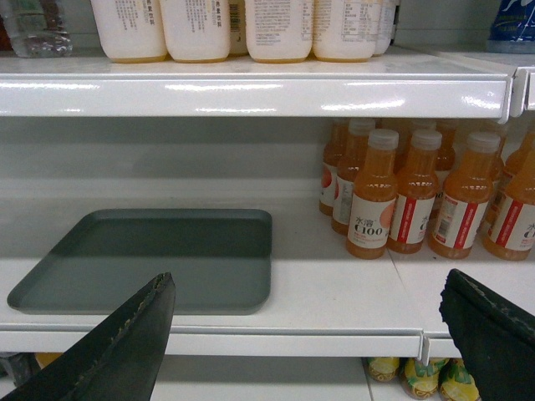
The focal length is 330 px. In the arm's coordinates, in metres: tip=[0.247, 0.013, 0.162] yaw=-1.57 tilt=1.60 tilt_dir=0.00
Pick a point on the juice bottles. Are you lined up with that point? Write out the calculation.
Juice bottles: pixel (400, 205)
Where the gripper would land if lowered vertically: below the picture
Offset right in the picture ≈ 0.174 m
Offset up in the picture ≈ 0.364 m
Picture right, in the arm's axes = (cos(yaw), sin(yaw)) = (cos(-1.57), sin(-1.57)) = (0.001, -1.000)
Picture up, in the arm's axes = (-sin(yaw), cos(yaw)) = (1.000, 0.001)
Move = offset right × picture right + offset up × picture up = 0.174 × (0.001, -1.000) + 0.364 × (1.000, 0.001) = (0.364, -0.174) m
Target = tip + move = (0.247, 0.013) + (0.364, -0.174) = (0.611, -0.161) m
Distance to move = √(0.364² + (-0.174)²) = 0.403 m
Lined up (within 0.02 m)? 0.403 ≥ 0.02, so no
